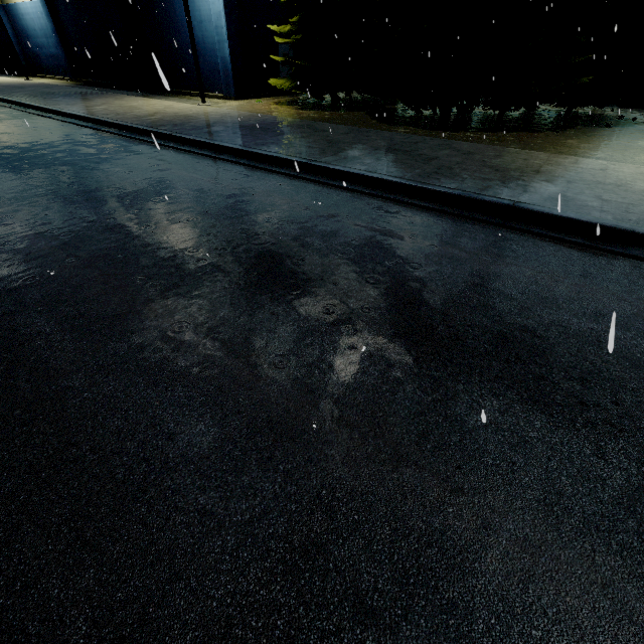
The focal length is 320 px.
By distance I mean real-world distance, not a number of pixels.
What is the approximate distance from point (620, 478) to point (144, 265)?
5.67 m

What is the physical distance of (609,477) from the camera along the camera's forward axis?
7.89 ft

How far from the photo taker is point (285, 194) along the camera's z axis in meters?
7.07

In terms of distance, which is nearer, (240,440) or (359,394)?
(240,440)

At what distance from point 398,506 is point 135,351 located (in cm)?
287

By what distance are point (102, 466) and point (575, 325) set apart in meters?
4.91

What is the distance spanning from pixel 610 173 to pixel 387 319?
26.9 ft

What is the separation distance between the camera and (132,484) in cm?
231

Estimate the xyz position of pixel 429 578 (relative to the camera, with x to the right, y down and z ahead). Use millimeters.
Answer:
(641, 1532, 1927)

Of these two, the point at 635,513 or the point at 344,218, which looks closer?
the point at 635,513

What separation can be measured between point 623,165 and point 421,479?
35.1ft

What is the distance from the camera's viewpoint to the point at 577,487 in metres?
2.35

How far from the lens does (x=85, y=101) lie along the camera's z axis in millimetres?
16797

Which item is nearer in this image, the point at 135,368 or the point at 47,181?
the point at 135,368

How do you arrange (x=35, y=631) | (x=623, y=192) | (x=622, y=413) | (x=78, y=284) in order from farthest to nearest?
(x=623, y=192) → (x=78, y=284) → (x=622, y=413) → (x=35, y=631)

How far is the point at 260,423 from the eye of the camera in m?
2.71

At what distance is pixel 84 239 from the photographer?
5.25m

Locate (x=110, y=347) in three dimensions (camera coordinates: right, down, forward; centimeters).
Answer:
(-222, 27, 337)

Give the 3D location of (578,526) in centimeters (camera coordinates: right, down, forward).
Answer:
(171, 137, 215)

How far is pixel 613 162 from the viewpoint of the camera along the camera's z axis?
8.62m

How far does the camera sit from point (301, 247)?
17.0 ft

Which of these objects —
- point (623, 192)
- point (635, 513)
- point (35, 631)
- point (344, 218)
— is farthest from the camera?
point (623, 192)

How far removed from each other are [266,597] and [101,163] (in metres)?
10.7
